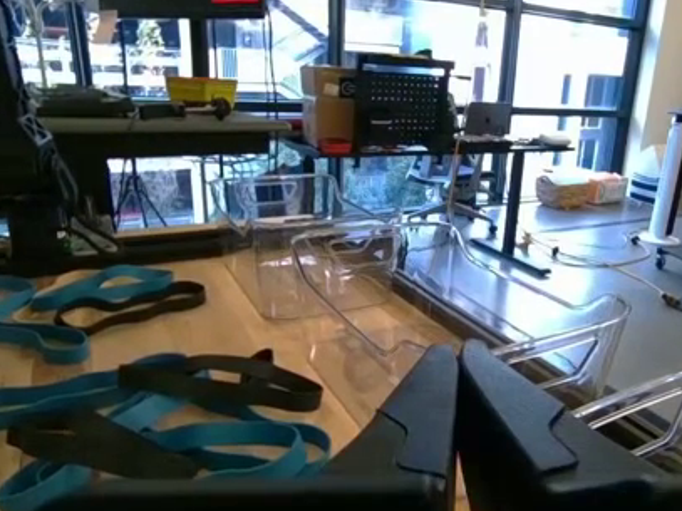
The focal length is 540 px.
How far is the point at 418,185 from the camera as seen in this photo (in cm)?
378.6

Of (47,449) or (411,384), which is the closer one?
(411,384)

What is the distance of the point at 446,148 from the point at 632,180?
138.72 inches

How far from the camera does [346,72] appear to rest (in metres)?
2.377

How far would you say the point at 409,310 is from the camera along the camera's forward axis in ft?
1.943

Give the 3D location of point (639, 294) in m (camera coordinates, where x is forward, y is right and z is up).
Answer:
(2.943, 1.722, -0.221)

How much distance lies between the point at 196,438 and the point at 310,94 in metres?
2.219

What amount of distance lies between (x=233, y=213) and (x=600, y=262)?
10.891ft

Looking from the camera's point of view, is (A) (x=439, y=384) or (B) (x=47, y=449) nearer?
(A) (x=439, y=384)

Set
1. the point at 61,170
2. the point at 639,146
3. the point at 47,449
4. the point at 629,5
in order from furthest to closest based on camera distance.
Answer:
the point at 639,146 → the point at 629,5 → the point at 61,170 → the point at 47,449

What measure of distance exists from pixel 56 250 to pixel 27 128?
147 millimetres

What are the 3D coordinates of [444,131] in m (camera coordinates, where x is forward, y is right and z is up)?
(2.620, 0.511, 0.602)

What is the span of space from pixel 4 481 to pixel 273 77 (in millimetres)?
3593

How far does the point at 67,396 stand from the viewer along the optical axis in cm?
41.5

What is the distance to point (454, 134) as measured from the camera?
270.3 cm

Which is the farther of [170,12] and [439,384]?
[170,12]

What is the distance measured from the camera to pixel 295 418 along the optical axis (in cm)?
40.3

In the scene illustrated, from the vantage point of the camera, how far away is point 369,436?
0.215ft

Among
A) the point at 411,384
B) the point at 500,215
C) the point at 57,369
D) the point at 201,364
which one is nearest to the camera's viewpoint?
the point at 411,384

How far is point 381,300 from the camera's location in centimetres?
61.9

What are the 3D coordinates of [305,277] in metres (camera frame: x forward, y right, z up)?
(0.580, -0.035, -0.023)

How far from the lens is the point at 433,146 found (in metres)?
2.625

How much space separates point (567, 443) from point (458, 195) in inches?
162.95
